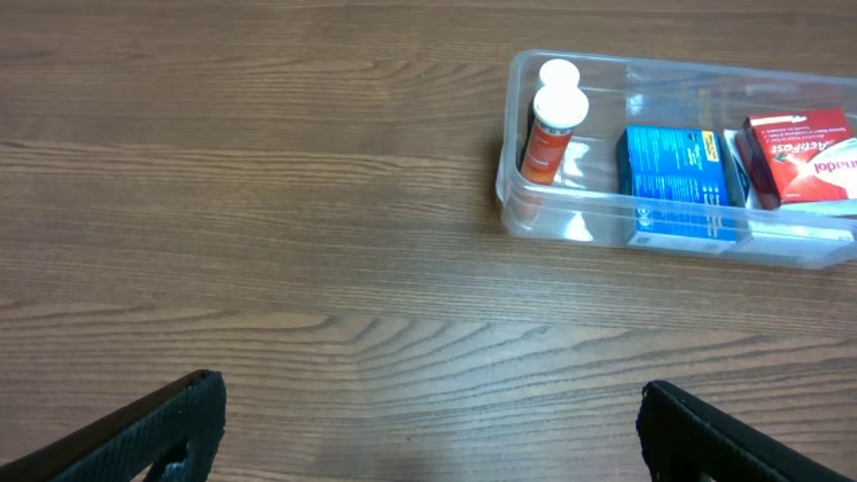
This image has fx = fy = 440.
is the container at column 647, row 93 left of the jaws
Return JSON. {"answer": false}
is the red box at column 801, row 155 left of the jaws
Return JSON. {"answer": false}
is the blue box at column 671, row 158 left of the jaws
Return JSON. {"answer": false}
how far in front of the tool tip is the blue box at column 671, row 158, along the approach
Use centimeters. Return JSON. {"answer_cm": 31.1}
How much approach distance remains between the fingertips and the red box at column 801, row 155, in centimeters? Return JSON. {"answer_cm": 26.5}
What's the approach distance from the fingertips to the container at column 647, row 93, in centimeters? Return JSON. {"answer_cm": 32.1}
